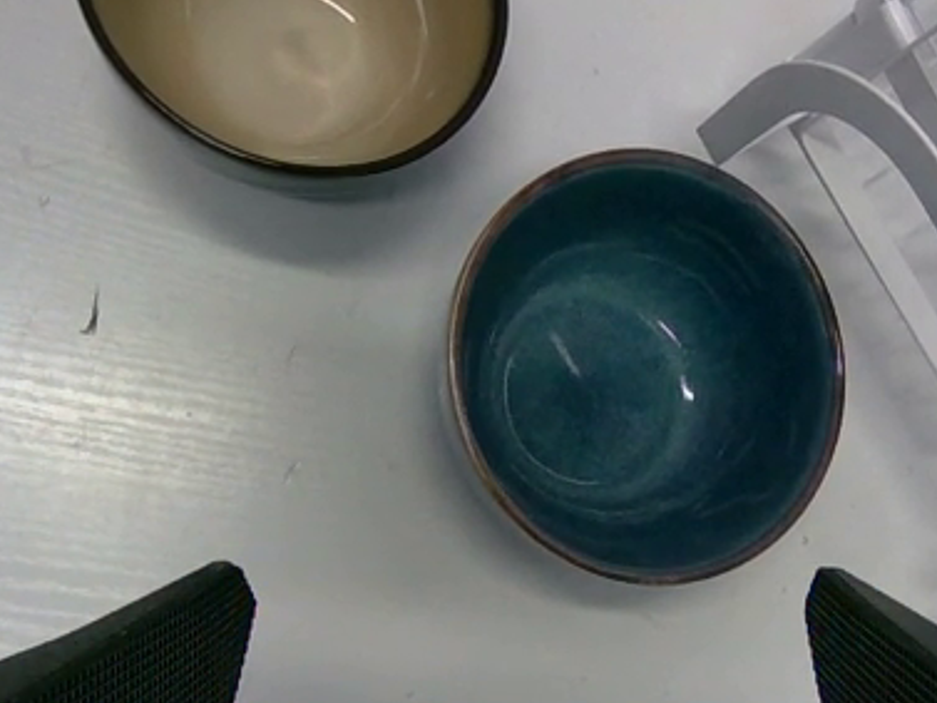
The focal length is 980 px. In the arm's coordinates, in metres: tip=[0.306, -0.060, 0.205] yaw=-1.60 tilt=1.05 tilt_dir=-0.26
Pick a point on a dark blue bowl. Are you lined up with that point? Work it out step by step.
Dark blue bowl: at (644, 363)
Going straight down, the gripper lands at: (331, 585)
Offset right in the image: about 0.114 m
Offset up in the image: about 0.085 m
Image right, in the arm's axes = (cos(yaw), sin(yaw)) = (cos(-1.60), sin(-1.60)) = (-0.029, -1.000)
Image up, in the arm's axes = (-sin(yaw), cos(yaw)) = (1.000, -0.029)
Move = offset right * image right + offset up * image up = 0.114 * (-0.029, -1.000) + 0.085 * (1.000, -0.029) = (0.082, -0.116) m
New position = tip + move = (0.306, -0.060) + (0.082, -0.116) = (0.388, -0.176) m
Distance to move = sqrt(0.082^2 + (-0.116)^2) = 0.142 m
Lined up (within 0.02 m)? 0.142 >= 0.02, so no
